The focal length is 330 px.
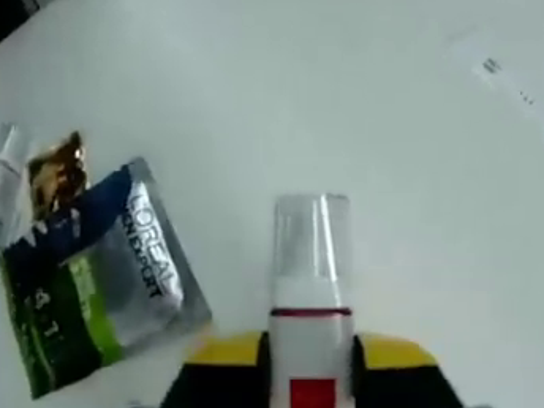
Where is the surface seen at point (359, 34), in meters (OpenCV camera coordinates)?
(0.070, -0.143, 0.244)

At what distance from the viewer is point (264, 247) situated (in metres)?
0.19

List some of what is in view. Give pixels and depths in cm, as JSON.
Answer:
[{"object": "white bottle", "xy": [312, 332], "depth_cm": 10.0}, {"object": "white table", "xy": [445, 173], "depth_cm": 19.1}]

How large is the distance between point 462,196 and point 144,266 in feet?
0.66

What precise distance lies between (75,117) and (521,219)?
35.3 centimetres

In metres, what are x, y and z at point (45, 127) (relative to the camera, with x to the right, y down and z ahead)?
(-0.211, -0.065, 0.246)

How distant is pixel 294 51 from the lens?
0.24 meters

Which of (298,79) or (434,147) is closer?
(434,147)

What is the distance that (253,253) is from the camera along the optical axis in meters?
0.19

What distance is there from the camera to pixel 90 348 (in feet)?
0.56

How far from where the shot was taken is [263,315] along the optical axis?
17.3 cm

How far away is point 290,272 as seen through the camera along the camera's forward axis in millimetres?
107

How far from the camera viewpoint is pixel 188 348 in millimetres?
169

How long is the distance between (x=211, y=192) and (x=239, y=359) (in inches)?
5.00

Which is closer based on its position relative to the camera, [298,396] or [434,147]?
[298,396]

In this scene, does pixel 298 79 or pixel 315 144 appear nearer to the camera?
pixel 315 144

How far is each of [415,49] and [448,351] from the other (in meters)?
0.23

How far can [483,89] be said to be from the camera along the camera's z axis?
0.21 metres
